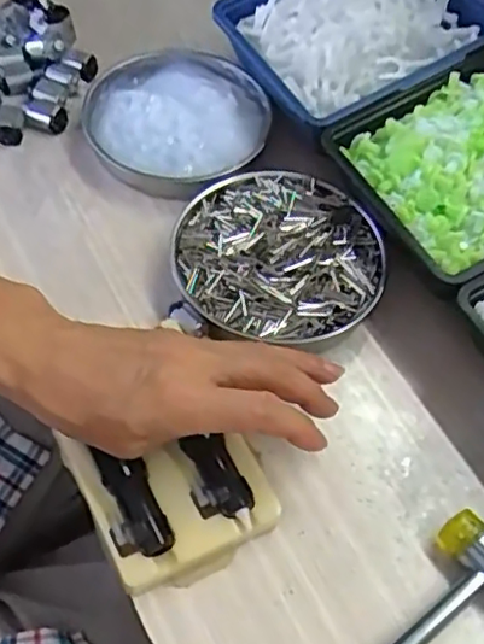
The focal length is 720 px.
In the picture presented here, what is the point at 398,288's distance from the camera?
19.13 inches

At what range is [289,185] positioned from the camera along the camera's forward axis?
502mm

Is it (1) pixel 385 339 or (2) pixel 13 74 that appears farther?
(2) pixel 13 74

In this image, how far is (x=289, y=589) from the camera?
0.366 meters

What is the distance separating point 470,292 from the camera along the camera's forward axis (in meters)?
0.415

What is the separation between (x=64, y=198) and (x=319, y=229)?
0.181m

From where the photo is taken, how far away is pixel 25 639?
41.9 cm

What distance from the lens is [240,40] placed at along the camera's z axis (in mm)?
537

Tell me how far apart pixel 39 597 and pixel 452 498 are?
0.271 meters

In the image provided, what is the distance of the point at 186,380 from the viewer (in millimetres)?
345

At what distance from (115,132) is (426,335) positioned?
0.265 m

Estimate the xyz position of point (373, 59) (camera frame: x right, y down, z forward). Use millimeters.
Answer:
(91, -179, 518)

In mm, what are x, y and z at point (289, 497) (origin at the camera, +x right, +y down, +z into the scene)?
(27, 99, 397)

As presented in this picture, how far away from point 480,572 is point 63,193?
371 millimetres

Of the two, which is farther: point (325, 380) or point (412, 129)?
point (412, 129)

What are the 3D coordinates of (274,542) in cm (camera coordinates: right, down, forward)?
(1.8, 12.1, 38.3)

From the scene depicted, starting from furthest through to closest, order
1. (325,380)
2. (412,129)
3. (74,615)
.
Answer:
(412,129)
(74,615)
(325,380)

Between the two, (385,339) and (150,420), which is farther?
(385,339)

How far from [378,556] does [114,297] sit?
232 mm

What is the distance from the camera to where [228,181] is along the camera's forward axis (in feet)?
1.652

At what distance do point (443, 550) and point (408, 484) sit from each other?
0.144 feet

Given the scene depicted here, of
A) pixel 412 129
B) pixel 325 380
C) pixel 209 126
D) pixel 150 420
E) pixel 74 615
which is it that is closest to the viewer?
pixel 150 420

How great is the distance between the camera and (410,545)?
38.3 cm
